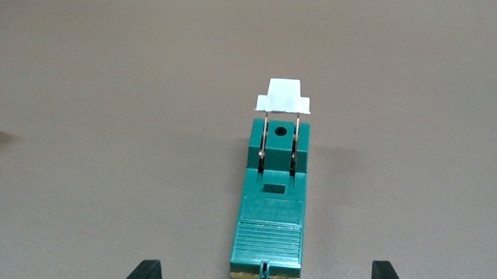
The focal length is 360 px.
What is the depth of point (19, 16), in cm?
38.8
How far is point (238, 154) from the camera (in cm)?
29.3
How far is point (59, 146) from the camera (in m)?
0.284
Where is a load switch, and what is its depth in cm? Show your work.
Location: (272, 211)
Edge pixels: (245, 179), (306, 183)
Size in the image = √((306 − 245)² + (183 − 179)²) = 61 px
Physical size ≈ 4.1 cm
Distance = focal length × physical size / size in the image = 360 × 4.1 / 61 = 24.2 cm
